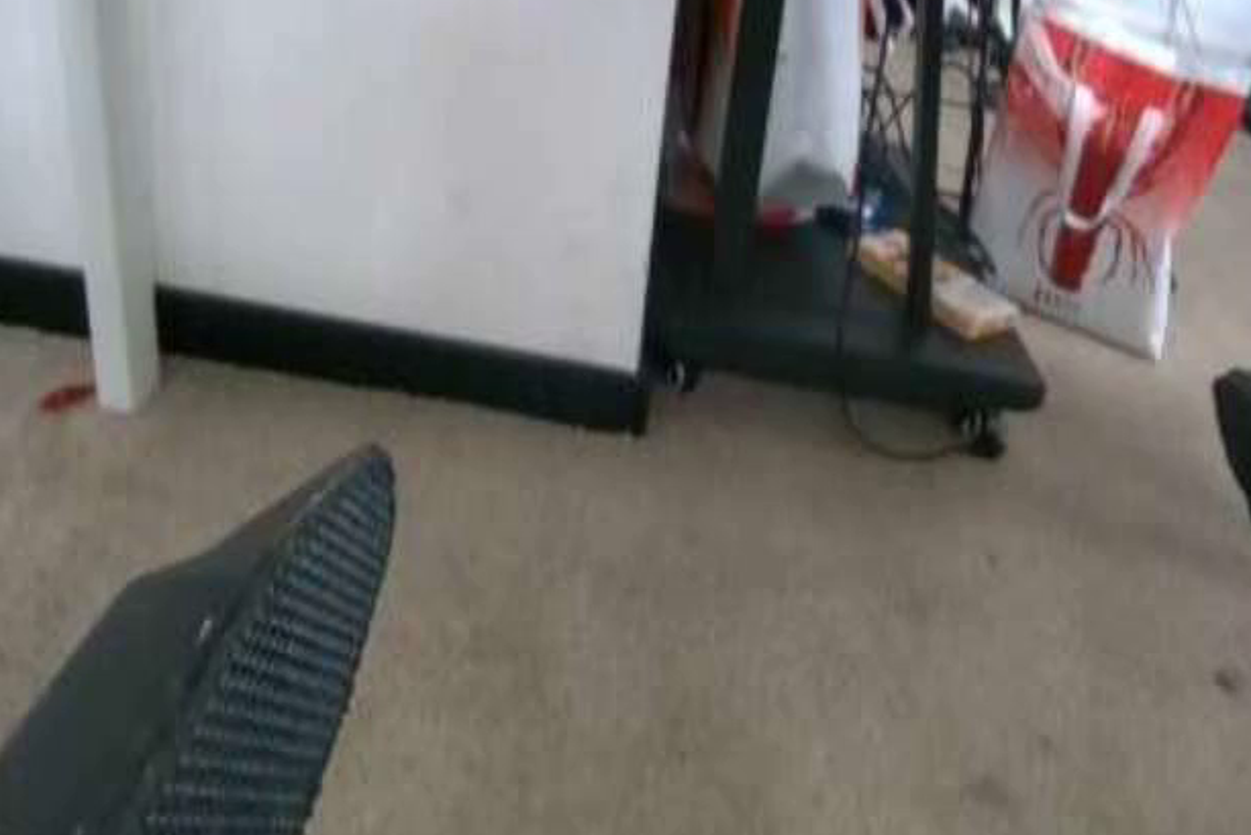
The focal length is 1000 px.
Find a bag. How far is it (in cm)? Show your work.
Position in the image: (1113, 135)
Edge pixels: (992, 141), (1191, 207)
Span in the image = √((1191 - 992)² + (207 - 141)²) = 210 px
Real span ≈ 25.6 cm
Depth = focal length × real span / span in the image = 1000 × 25.6 / 210 = 121.9 cm
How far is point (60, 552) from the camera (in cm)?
68.4
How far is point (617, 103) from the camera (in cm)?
83.4
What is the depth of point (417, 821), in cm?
57.6
